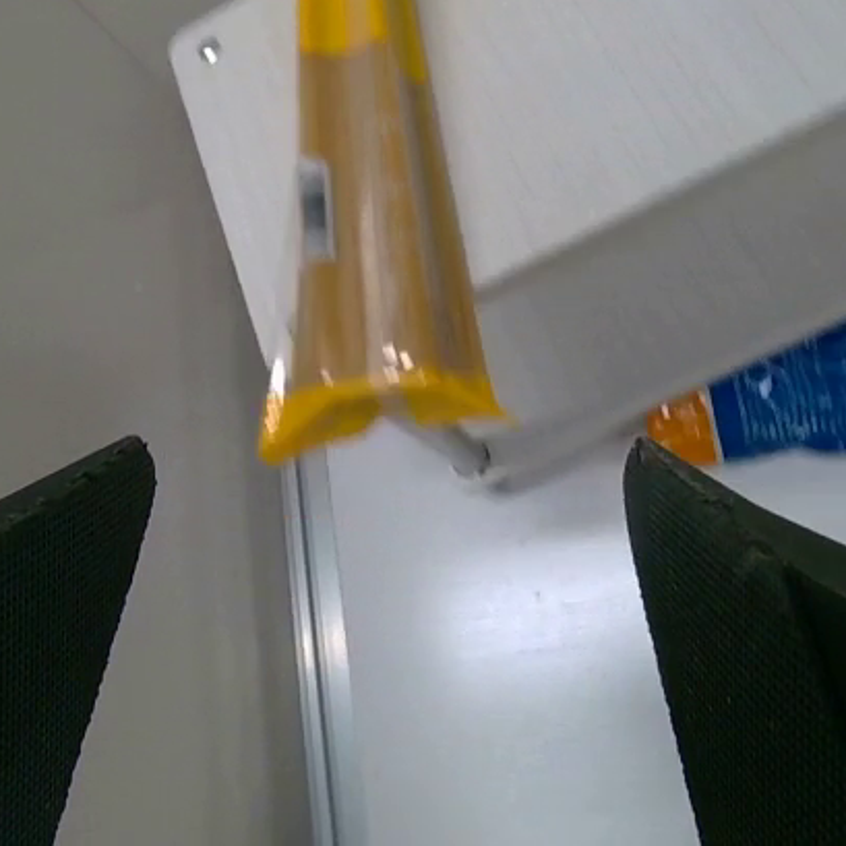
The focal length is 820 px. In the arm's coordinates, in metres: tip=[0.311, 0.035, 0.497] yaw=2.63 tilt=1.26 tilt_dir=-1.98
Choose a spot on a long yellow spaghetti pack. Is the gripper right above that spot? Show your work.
Long yellow spaghetti pack: pixel (381, 340)
Where the gripper would land: (615, 610)
Gap right in the picture ≈ -0.037 m
Gap up in the picture ≈ 0.063 m
Picture right, in the arm's axes = (cos(yaw), sin(yaw)) = (cos(2.63), sin(2.63)) = (-0.872, 0.490)
Picture up, in the arm's axes = (-sin(yaw), cos(yaw)) = (-0.490, -0.872)
Move = gap right × picture right + gap up × picture up = -0.037 × (-0.872, 0.490) + 0.063 × (-0.490, -0.872) = (0.001, -0.073) m
Goal = tip + move = (0.311, 0.035) + (0.001, -0.073) = (0.312, -0.038) m
Length of the move = √(0.001² + (-0.073)²) = 0.073 m
Lined up (within 0.02 m)? 0.073 ≥ 0.02, so no
